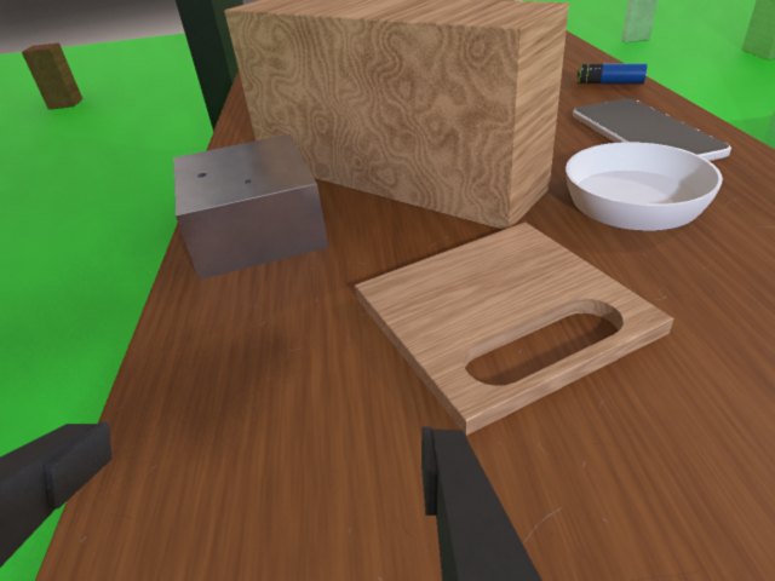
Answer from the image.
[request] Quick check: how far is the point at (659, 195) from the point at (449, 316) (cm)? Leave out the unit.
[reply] 21
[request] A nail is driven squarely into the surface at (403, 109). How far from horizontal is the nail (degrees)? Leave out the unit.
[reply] 0
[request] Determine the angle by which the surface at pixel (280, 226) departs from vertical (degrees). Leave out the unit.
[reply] 0
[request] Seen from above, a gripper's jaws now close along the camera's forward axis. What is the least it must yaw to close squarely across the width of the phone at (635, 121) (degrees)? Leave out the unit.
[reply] 75
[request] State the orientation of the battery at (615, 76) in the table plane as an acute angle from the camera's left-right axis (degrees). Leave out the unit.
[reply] 16
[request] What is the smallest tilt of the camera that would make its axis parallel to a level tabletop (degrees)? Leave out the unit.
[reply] 37
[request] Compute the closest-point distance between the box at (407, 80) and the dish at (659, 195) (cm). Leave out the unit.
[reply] 1
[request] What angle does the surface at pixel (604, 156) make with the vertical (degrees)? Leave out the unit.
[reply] 15
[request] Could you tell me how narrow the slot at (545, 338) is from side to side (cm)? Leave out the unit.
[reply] 3
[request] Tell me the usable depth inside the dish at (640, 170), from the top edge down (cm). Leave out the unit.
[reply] 2
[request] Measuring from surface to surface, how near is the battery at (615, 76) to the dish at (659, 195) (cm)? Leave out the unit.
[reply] 21
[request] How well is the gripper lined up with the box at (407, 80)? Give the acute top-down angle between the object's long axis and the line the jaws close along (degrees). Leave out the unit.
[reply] 35
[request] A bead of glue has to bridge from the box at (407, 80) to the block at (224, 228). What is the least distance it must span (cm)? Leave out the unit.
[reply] 2
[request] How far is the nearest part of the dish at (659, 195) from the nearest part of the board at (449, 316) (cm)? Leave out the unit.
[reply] 5
